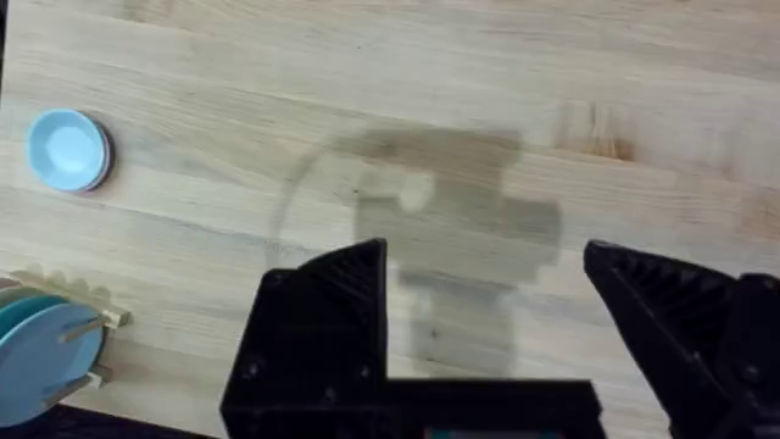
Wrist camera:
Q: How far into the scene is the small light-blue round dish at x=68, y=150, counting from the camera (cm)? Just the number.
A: 45.3
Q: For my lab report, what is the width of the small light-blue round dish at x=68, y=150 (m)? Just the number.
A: 0.089
